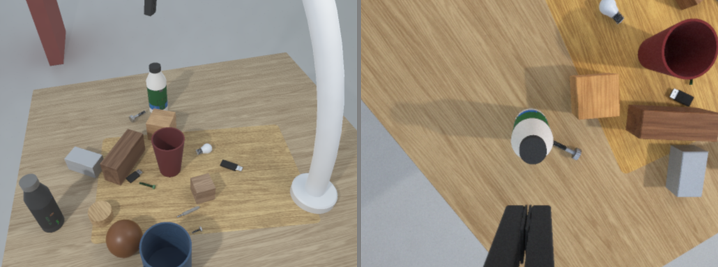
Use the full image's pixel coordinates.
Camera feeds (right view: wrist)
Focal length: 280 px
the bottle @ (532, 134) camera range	31.2cm
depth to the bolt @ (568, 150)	43.2cm
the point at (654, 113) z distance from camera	37.7cm
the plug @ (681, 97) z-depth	42.4cm
